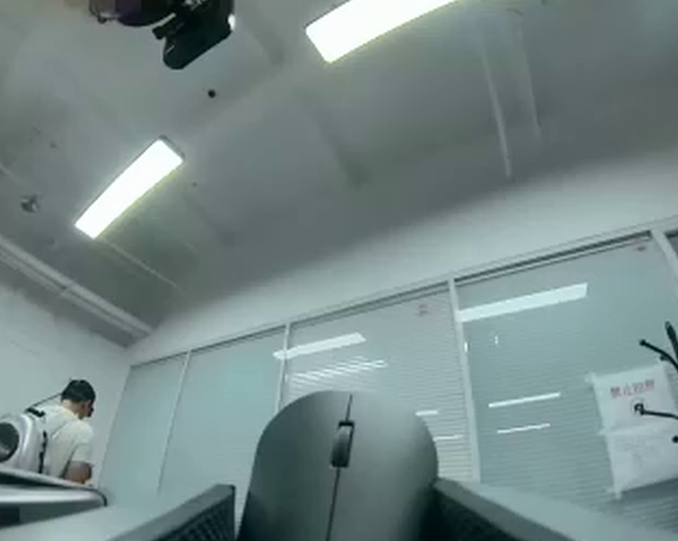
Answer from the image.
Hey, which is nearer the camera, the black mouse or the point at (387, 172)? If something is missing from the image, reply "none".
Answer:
The black mouse
